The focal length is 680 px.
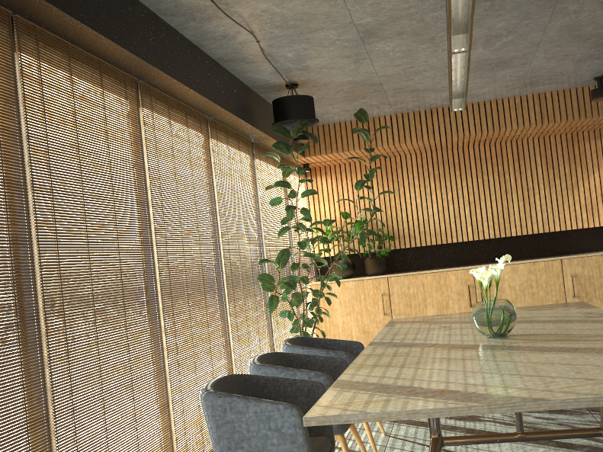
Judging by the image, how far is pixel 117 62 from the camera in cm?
471

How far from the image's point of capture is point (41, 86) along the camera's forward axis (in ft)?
12.9

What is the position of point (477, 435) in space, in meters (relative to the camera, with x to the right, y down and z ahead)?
(0.88, 1.05, 3.32)

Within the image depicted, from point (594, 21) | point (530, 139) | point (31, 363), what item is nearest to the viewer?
point (31, 363)

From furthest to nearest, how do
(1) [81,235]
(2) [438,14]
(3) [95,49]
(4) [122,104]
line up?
(2) [438,14]
(4) [122,104]
(3) [95,49]
(1) [81,235]

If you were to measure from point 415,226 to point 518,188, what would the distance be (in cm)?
164

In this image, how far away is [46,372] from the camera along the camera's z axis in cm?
367

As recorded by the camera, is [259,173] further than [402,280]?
No

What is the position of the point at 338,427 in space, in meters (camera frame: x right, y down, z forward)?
(0.25, 1.32, 4.40)

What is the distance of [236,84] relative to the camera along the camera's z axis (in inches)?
269

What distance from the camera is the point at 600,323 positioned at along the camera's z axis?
4.55 m

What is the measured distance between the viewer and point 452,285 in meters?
9.62

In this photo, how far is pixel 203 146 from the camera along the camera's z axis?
637 centimetres

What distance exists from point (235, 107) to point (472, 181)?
4.98m

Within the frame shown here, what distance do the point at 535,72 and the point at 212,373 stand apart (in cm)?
504

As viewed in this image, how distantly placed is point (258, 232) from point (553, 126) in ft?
14.5

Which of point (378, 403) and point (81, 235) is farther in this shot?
point (81, 235)

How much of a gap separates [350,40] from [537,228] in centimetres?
527

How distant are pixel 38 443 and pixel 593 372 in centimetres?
274

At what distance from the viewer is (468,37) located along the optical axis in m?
4.31

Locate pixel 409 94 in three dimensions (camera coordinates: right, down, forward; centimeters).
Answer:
(134, -162, 833)

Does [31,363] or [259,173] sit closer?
[31,363]

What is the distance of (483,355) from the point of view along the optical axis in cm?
378
